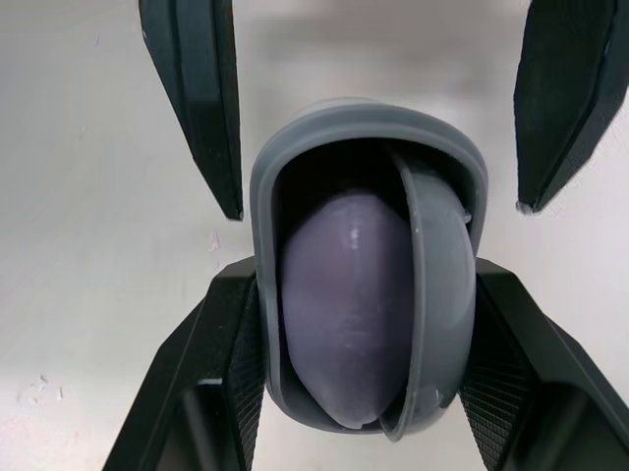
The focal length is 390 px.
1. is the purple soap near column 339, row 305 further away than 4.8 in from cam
No.
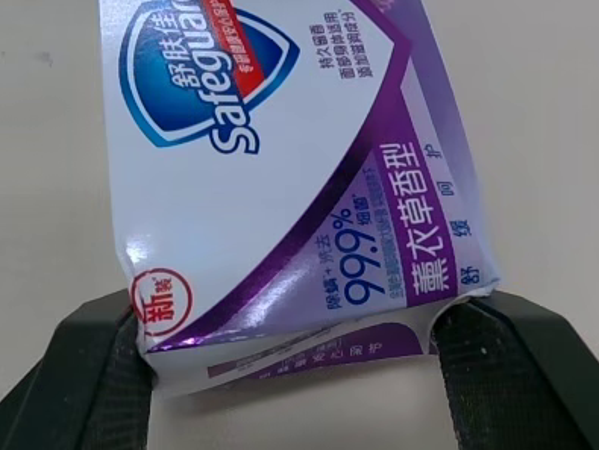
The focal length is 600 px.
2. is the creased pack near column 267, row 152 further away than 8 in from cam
No.
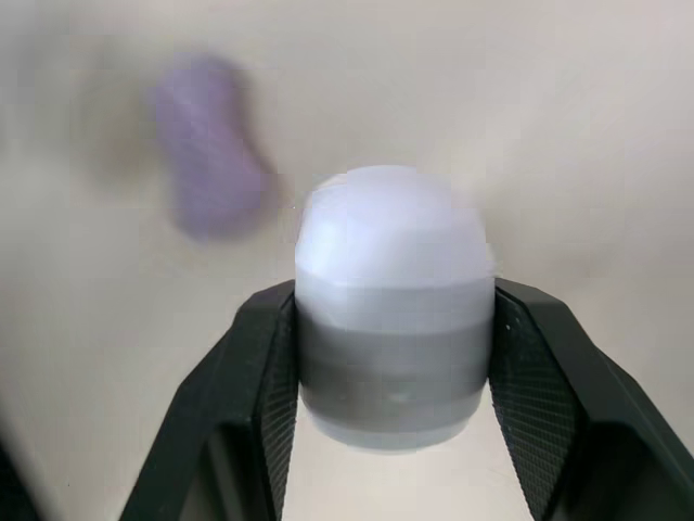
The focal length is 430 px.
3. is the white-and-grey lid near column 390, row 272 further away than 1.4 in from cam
Yes.
